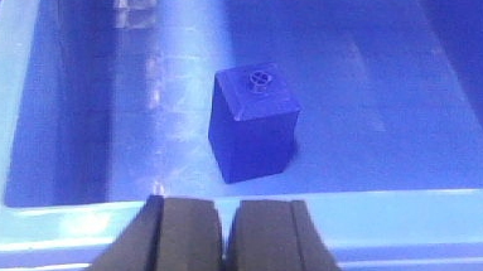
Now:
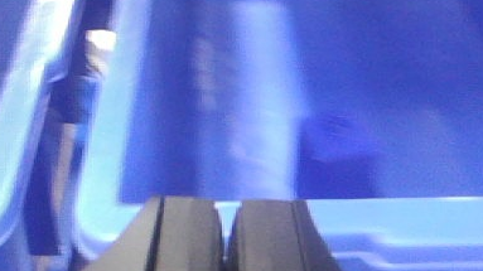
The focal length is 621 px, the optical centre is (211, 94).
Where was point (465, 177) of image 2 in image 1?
[384, 127]
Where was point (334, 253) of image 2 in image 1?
hidden
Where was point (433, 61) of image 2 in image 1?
[358, 1]
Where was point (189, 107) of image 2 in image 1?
[104, 50]
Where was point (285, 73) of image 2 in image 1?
[207, 12]
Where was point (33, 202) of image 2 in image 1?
out of view
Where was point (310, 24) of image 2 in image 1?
out of view
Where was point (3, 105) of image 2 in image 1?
out of view
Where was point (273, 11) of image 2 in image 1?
out of view
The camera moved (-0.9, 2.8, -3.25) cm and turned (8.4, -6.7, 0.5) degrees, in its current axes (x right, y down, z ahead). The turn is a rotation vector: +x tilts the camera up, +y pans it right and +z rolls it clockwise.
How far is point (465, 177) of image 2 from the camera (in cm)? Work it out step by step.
Match in image 1: (384, 127)
Lens distortion: small
With the camera's turn undone = (384, 127) rotated by (-8.4, 6.7, -0.5) degrees = (470, 221)
Parallax in y = 221 - 177 = 44 px
Pixels from centre = 221 - 94 = 127 px
Depth = (focal length * move down - pixels from centre * move ahead) / parallax = (621 * 2.8 - 127 * (-3.25)) / 44 = (1738.8 - (-412.75)) / 44 = 2151.55 / 44 = 48.9 cm
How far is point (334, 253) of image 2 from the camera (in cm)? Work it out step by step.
Match in image 1: hidden, so can't triangulate
Depth by eye ≈ 24.6 cm
